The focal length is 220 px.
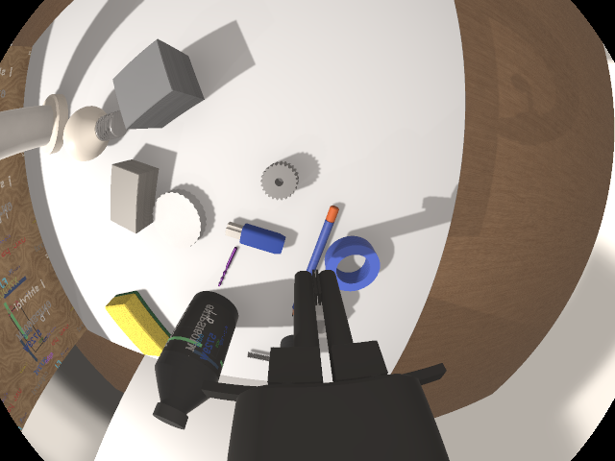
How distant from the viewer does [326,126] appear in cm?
16.2

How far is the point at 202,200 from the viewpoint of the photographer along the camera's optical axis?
0.614 ft

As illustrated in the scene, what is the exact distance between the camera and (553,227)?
104.3cm

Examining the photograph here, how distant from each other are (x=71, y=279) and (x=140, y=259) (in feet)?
0.911

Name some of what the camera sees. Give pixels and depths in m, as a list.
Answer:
- bottle [193,356]: 0.151 m
- plug [257,237]: 0.187 m
- pen [322,240]: 0.194 m
- cap [179,218]: 0.181 m
- gear [282,173]: 0.160 m
- bolt [258,355]: 0.267 m

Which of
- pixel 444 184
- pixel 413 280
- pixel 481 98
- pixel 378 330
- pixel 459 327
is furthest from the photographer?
pixel 459 327

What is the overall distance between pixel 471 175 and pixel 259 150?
4.027ft

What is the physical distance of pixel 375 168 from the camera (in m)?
0.176

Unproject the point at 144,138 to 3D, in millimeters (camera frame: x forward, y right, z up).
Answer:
(160, -161, 91)

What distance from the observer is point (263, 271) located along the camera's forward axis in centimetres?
21.8

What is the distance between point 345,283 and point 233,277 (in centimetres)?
11.8

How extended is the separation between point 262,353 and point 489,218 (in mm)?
1441

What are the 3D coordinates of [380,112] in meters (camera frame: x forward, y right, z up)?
(0.156, 0.060, 0.098)

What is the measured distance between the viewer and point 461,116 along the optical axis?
15.1 centimetres

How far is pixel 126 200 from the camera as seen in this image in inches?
6.03

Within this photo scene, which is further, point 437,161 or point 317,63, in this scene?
point 437,161

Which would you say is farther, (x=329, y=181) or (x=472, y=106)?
(x=472, y=106)

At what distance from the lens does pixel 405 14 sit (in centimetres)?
11.3
